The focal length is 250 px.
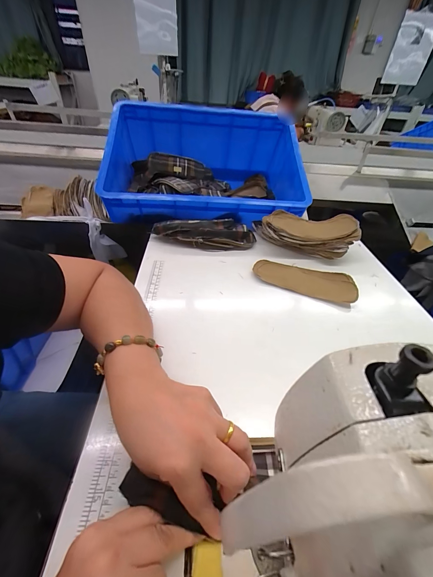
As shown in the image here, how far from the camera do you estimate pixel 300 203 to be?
0.603 m

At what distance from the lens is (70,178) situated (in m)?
0.818

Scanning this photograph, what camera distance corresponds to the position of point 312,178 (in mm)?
951

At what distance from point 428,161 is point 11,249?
4.366 feet

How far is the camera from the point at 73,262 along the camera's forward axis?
344mm

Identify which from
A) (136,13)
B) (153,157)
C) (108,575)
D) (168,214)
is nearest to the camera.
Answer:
(108,575)

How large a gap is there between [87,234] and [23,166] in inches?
17.87

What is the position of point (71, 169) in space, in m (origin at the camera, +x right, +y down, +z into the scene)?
(-0.485, -0.397, 0.822)

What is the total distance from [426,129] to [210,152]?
1.340 metres

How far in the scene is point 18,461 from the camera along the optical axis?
32.9cm

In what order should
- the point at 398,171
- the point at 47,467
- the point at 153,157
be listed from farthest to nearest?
the point at 398,171
the point at 153,157
the point at 47,467

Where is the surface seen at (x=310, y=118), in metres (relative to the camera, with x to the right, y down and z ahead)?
(0.664, -1.205, 1.749)

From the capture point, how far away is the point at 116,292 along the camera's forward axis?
13.56 inches

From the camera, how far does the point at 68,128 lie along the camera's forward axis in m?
0.848

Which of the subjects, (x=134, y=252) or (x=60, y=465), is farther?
(x=134, y=252)

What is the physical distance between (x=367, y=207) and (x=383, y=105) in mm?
1181

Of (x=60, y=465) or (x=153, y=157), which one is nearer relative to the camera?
(x=60, y=465)

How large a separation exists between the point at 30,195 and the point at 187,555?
90.6cm

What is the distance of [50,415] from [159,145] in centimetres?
81.0

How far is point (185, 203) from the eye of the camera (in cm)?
59.8

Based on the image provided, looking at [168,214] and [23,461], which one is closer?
[23,461]

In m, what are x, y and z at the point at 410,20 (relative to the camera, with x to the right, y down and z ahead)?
(0.982, -1.356, 1.247)

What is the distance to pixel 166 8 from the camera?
1.240 meters
